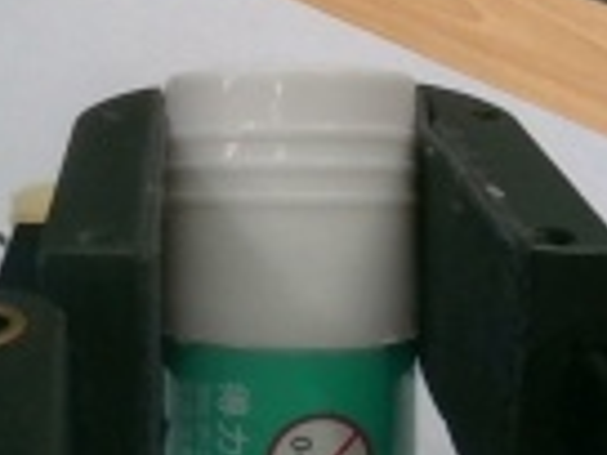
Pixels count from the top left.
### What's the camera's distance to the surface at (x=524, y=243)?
The depth is 7.1 cm.

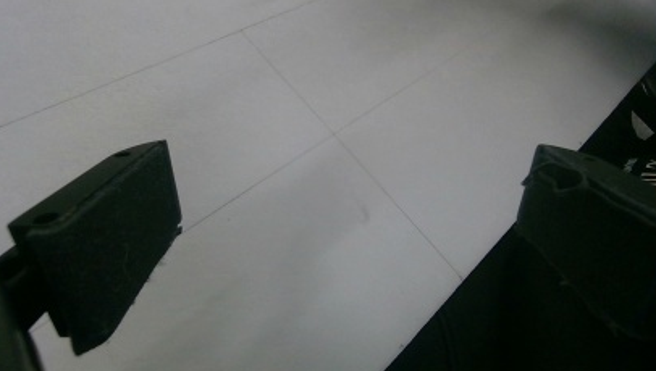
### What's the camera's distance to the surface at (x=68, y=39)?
The depth is 19.2 cm.

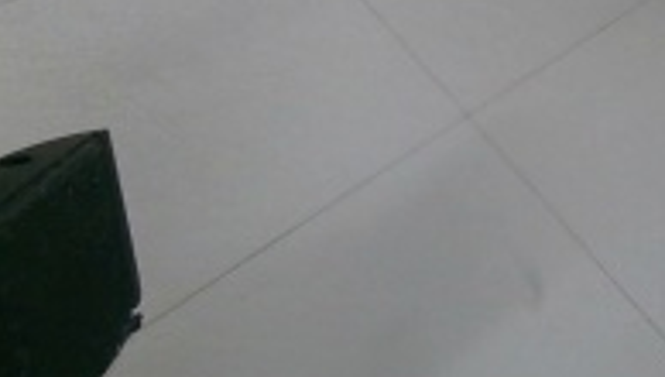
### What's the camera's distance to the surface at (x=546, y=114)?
The depth is 20.7 cm.

